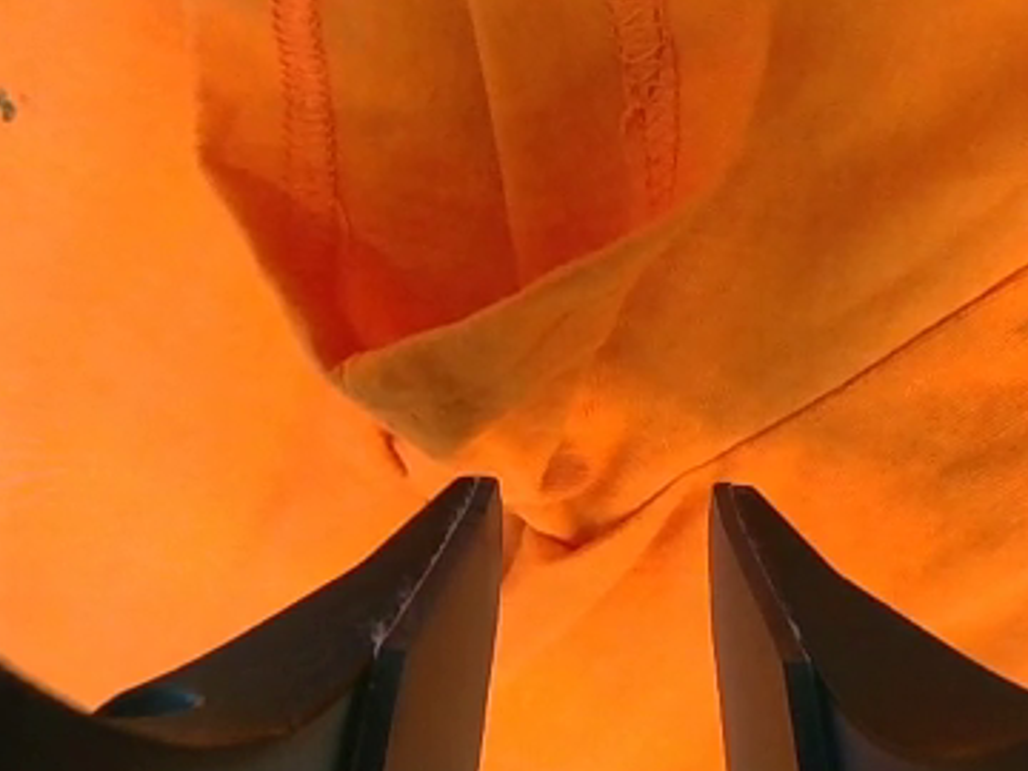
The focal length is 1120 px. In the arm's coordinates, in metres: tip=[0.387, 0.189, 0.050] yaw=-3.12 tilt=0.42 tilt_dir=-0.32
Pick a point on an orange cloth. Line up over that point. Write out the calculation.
Orange cloth: pixel (955, 118)
Going straight down, the gripper lands at: (666, 391)
Offset right in the image ≈ 0.032 m
Offset up in the image ≈ 0.050 m
Image right, in the arm's axes = (cos(yaw), sin(yaw)) = (cos(-3.12), sin(-3.12)) = (-1.000, -0.022)
Image up, in the arm's axes = (-sin(yaw), cos(yaw)) = (0.022, -1.000)
Move = offset right × image right + offset up × image up = 0.032 × (-1.000, -0.022) + 0.050 × (0.022, -1.000) = (-0.031, -0.051) m
New position = tip + move = (0.387, 0.189) + (-0.031, -0.051) = (0.356, 0.138) m
Distance to move = √((-0.031)² + (-0.051)²) = 0.060 m
Already lined up (within 0.02 m)? 0.060 ≥ 0.02, so no
